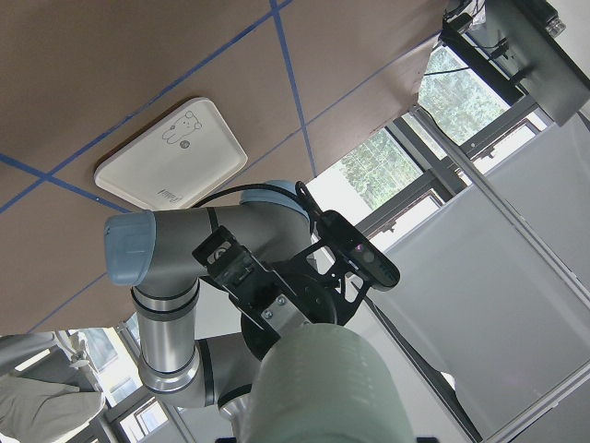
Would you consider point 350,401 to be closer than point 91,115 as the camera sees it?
Yes

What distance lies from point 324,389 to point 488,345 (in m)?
2.706

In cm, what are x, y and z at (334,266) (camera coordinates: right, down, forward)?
(3.6, 3.9, 39.3)

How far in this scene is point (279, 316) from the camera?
0.951 ft

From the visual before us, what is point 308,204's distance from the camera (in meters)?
0.420

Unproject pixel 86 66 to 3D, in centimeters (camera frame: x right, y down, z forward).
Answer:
(-23.8, -17.8, 48.6)

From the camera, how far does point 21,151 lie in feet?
1.744

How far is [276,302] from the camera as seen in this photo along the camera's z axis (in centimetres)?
28.7

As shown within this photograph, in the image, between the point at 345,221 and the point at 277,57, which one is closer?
the point at 345,221

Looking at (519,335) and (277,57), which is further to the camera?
(519,335)

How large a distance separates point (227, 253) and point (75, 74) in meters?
0.353

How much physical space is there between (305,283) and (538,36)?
0.816 meters

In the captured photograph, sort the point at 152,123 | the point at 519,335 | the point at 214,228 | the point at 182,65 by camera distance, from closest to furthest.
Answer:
the point at 214,228
the point at 182,65
the point at 152,123
the point at 519,335

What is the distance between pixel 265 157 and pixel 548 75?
66.3 centimetres

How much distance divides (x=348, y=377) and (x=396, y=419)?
0.019 m

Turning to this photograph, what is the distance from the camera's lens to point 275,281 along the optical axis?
0.938 feet

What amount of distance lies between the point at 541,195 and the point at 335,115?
7.076 feet

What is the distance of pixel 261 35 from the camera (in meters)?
0.634

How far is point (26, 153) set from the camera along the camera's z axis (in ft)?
1.763

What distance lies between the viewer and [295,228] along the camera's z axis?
1.568 ft

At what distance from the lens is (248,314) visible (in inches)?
11.34

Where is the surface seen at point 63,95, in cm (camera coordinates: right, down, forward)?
(-27.1, -14.9, 49.9)

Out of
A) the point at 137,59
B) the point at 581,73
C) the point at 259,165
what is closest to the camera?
the point at 137,59
